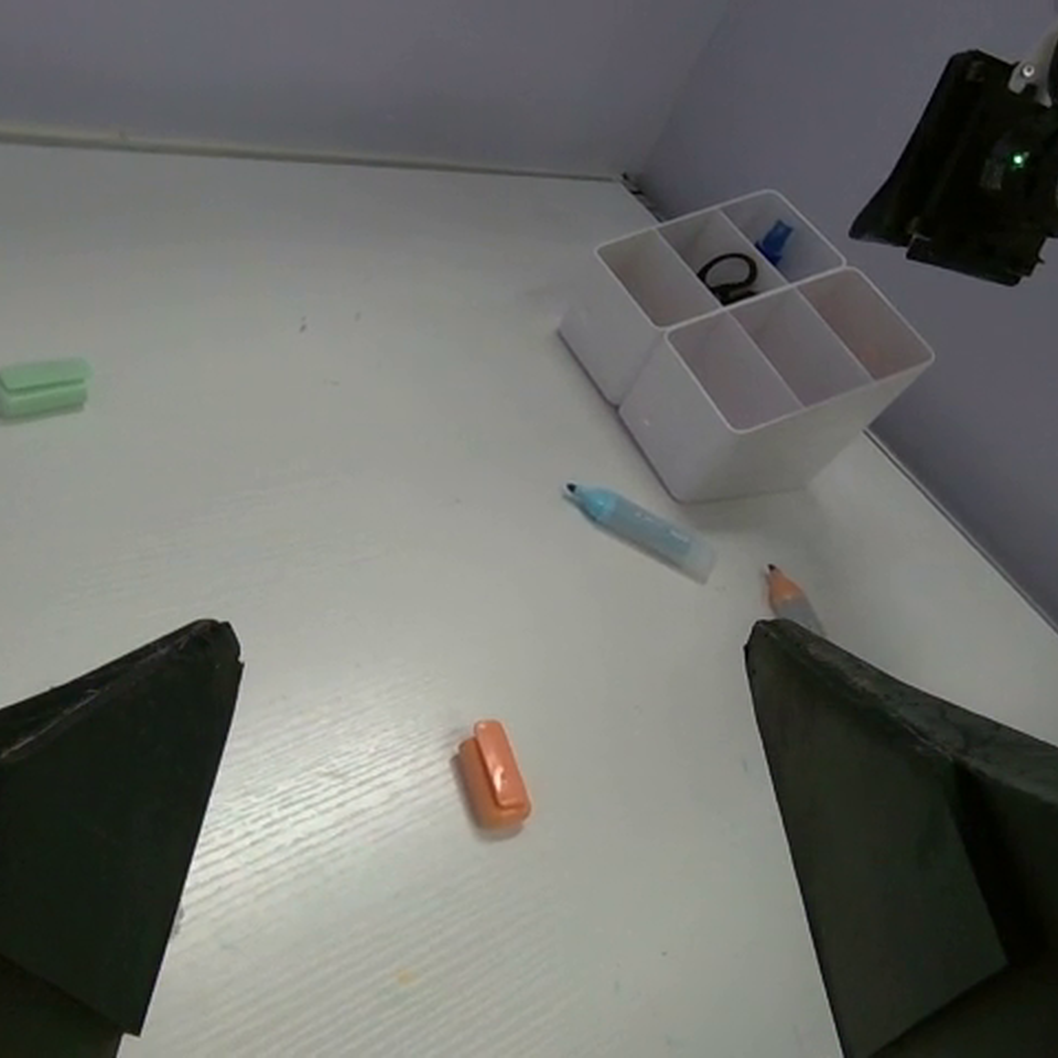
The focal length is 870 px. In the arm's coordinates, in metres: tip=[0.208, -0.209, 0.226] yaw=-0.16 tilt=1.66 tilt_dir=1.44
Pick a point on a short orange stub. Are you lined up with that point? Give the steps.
Short orange stub: at (492, 772)
Where the gripper would land if lowered vertically: (269, 1004)
Gap right in the image ~ 0.074 m
Gap up in the image ~ 0.097 m
Image right, in the arm's axes = (cos(yaw), sin(yaw)) = (cos(-0.16), sin(-0.16)) = (0.987, -0.159)
Image up, in the arm's axes = (-sin(yaw), cos(yaw)) = (0.159, 0.987)
Move = gap right * image right + gap up * image up = 0.074 * (0.987, -0.159) + 0.097 * (0.159, 0.987) = (0.088, 0.084) m
Goal = tip + move = (0.208, -0.209) + (0.088, 0.084) = (0.296, -0.125) m
Length of the move = sqrt(0.088**2 + 0.084**2) = 0.122 m
Lined up (within 0.02 m)? 0.122 >= 0.02, so no
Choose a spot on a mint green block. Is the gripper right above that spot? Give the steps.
Mint green block: at (40, 391)
Where the gripper would land if lowered vertically: (269, 1004)
Gap right in the image ~ -0.163 m
Gap up in the image ~ 0.248 m
Image right, in the arm's axes = (cos(yaw), sin(yaw)) = (cos(-0.16), sin(-0.16)) = (0.987, -0.159)
Image up, in the arm's axes = (-sin(yaw), cos(yaw)) = (0.159, 0.987)
Move = gap right * image right + gap up * image up = -0.163 * (0.987, -0.159) + 0.248 * (0.159, 0.987) = (-0.121, 0.271) m
Goal = tip + move = (0.208, -0.209) + (-0.121, 0.271) = (0.087, 0.062) m
Length of the move = sqrt((-0.121)**2 + 0.271**2) = 0.297 m
Lined up (within 0.02 m)? 0.297 >= 0.02, so no
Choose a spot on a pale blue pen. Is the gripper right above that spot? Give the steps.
Pale blue pen: at (640, 532)
Where the gripper would land if lowered vertically: (269, 1004)
Gap right in the image ~ 0.167 m
Gap up in the image ~ 0.280 m
Image right, in the arm's axes = (cos(yaw), sin(yaw)) = (cos(-0.16), sin(-0.16)) = (0.987, -0.159)
Image up, in the arm's axes = (-sin(yaw), cos(yaw)) = (0.159, 0.987)
Move = gap right * image right + gap up * image up = 0.167 * (0.987, -0.159) + 0.280 * (0.159, 0.987) = (0.209, 0.250) m
Goal = tip + move = (0.208, -0.209) + (0.209, 0.250) = (0.417, 0.041) m
Length of the move = sqrt(0.209**2 + 0.250**2) = 0.326 m
Lined up (within 0.02 m)? 0.326 >= 0.02, so no
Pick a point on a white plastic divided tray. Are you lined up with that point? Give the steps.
White plastic divided tray: at (765, 441)
Where the gripper would land if lowered vertically: (269, 1004)
Gap right in the image ~ 0.236 m
Gap up in the image ~ 0.337 m
Image right, in the arm's axes = (cos(yaw), sin(yaw)) = (cos(-0.16), sin(-0.16)) = (0.987, -0.159)
Image up, in the arm's axes = (-sin(yaw), cos(yaw)) = (0.159, 0.987)
Move = gap right * image right + gap up * image up = 0.236 * (0.987, -0.159) + 0.337 * (0.159, 0.987) = (0.287, 0.295) m
Goal = tip + move = (0.208, -0.209) + (0.287, 0.295) = (0.495, 0.086) m
Length of the move = sqrt(0.287**2 + 0.295**2) = 0.412 m
Lined up (within 0.02 m)? 0.412 >= 0.02, so no
